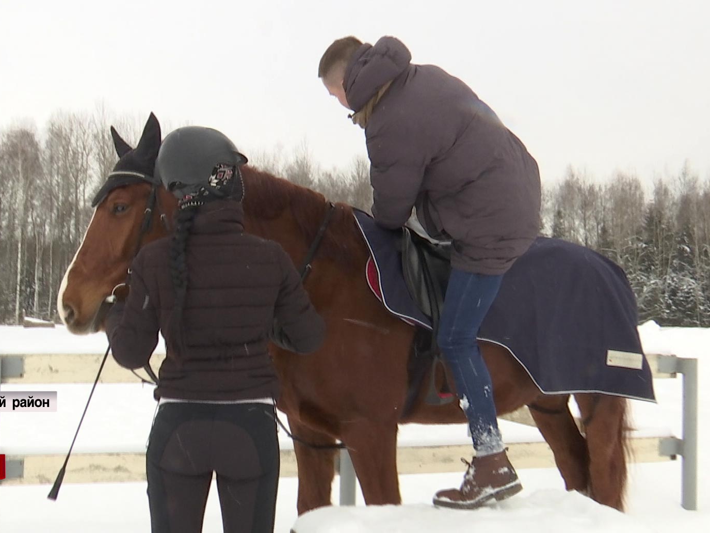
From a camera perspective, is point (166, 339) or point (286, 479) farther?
point (286, 479)

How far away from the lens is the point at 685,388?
14.9 ft

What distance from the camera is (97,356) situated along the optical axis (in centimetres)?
341

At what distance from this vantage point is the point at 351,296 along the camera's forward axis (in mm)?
2484

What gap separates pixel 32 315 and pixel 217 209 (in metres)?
28.9

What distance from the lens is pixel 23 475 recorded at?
10.8 feet

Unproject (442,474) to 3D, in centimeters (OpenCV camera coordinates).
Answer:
(76, 179, 537)

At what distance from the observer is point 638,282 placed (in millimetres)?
34728

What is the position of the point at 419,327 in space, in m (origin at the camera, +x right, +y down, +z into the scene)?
(0.26, 0.25, 2.52)

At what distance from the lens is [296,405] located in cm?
241

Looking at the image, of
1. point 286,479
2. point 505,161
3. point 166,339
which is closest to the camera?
point 166,339

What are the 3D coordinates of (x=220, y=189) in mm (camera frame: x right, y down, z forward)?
(-407, -231, 1847)

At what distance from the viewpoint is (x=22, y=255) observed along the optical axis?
92.7 ft

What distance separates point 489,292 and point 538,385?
0.55 meters

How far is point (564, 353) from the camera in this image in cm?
280

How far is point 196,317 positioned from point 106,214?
93 cm

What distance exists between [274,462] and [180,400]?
13.3 inches

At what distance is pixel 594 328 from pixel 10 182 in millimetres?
31631

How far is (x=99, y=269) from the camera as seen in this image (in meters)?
2.33

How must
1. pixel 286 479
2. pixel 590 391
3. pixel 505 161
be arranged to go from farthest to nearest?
pixel 286 479
pixel 590 391
pixel 505 161

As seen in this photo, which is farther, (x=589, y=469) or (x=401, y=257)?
(x=589, y=469)

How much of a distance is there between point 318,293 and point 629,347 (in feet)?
5.13

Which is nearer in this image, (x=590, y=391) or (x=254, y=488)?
(x=254, y=488)
